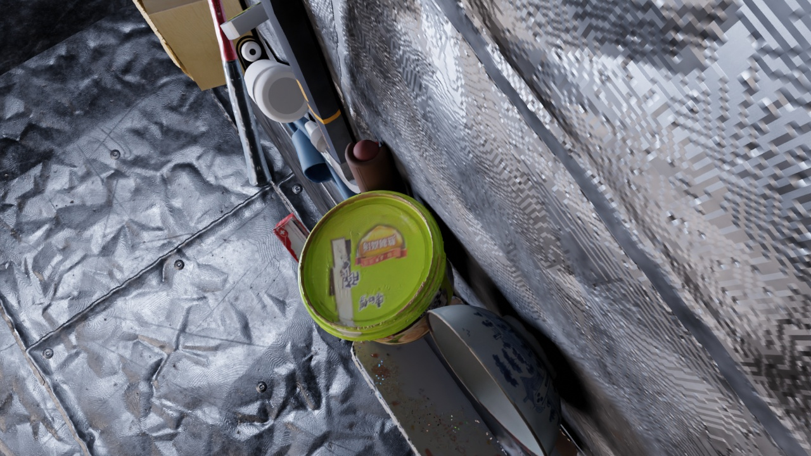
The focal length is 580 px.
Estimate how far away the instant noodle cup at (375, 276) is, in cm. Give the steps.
Edges: (298, 280), (452, 281)
Physical size ≈ 15.0 cm
Size in pixels = √((452 − 298)² + (281 − 280)²) = 154 px
Distance = focal length × physical size ÷ size in pixels = 580 × 15.0 ÷ 154 = 56.5 cm
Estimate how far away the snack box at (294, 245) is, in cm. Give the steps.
Edges: (280, 220), (335, 341)
Physical size ≈ 21.2 cm
Size in pixels = √((335 − 280)² + (341 − 220)²) = 133 px
Distance = focal length × physical size ÷ size in pixels = 580 × 21.2 ÷ 133 = 92.5 cm
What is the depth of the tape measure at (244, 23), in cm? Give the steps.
Edges: (224, 34), (264, 10)
Physical size ≈ 4.7 cm
Size in pixels = √((264 − 224)² + (34 − 10)²) = 47 px
Distance = focal length × physical size ÷ size in pixels = 580 × 4.7 ÷ 47 = 58.0 cm
